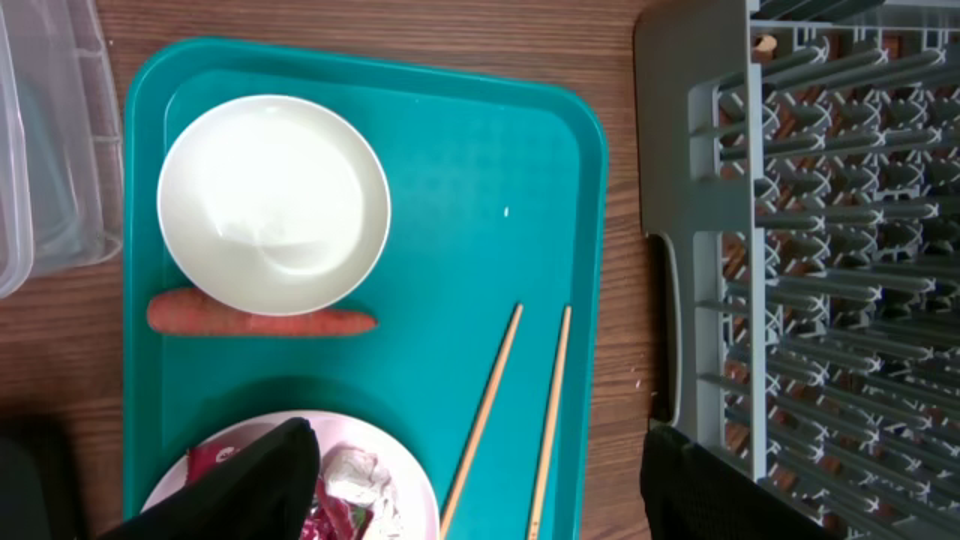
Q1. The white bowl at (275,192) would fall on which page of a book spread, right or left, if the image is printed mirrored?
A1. right

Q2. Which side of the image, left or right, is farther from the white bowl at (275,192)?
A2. right

